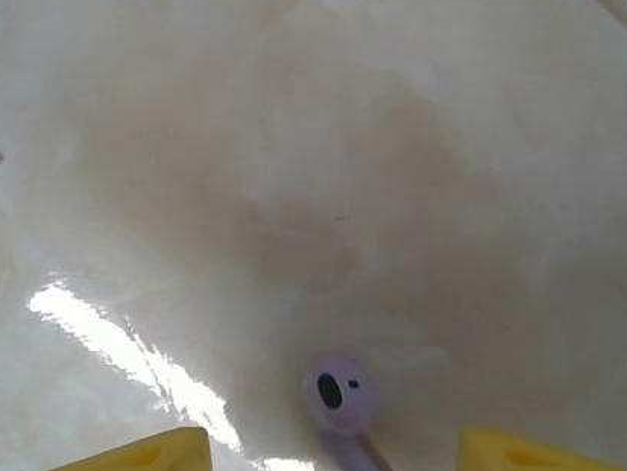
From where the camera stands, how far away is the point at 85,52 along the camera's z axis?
0.127 metres

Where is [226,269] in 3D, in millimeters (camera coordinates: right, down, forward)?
(-18, 7, 125)

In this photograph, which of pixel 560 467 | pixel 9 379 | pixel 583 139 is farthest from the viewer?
pixel 9 379

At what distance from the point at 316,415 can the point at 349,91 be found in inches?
2.60

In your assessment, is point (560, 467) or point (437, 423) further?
point (437, 423)

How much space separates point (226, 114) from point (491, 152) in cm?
5.4

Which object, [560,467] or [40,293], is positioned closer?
[560,467]

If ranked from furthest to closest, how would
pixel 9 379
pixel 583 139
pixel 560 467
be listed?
1. pixel 9 379
2. pixel 583 139
3. pixel 560 467

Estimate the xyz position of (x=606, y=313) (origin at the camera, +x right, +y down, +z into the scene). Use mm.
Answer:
(57, 15, 115)

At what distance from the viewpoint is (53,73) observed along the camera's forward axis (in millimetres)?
128

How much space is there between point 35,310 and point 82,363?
0.016 meters

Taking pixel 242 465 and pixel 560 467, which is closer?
pixel 560 467

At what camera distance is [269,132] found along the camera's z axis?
0.122m

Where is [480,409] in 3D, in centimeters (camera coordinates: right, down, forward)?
(3.4, 3.5, 11.9)

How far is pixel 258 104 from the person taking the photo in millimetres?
122

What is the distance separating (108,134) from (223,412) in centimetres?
6.4

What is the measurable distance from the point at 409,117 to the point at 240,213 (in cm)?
3.9

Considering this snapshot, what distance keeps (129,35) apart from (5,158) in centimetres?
3.8

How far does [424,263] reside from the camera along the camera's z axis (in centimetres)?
11.9

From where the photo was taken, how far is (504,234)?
0.383 feet

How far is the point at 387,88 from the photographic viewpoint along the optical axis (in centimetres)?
11.8

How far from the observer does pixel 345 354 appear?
123mm

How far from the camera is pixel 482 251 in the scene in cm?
11.8
